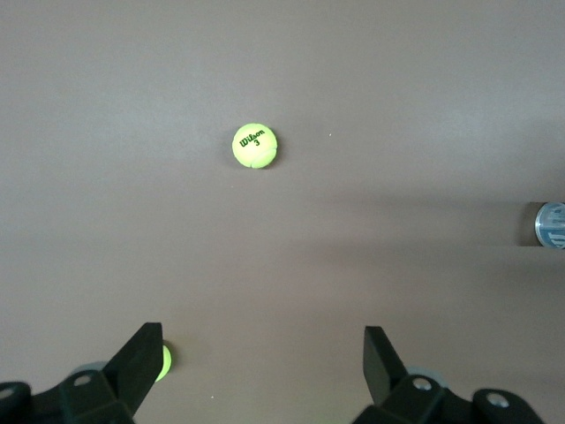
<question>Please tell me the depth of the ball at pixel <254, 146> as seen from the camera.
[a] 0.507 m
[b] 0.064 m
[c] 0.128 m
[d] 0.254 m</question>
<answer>[a] 0.507 m</answer>
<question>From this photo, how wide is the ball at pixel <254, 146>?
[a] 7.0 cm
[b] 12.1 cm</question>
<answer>[a] 7.0 cm</answer>
